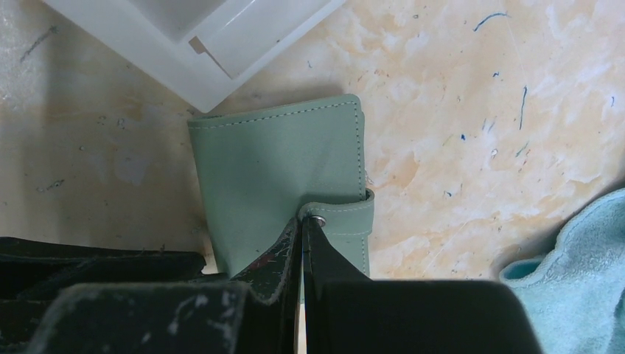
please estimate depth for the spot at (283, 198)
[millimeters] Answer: Maybe 148 mm.
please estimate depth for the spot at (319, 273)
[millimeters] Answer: Maybe 82 mm.
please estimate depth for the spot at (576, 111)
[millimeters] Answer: Maybe 189 mm.
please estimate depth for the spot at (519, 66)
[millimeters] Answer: Maybe 167 mm.
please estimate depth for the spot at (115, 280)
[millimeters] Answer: Maybe 126 mm.
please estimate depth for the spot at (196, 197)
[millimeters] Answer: Maybe 151 mm.
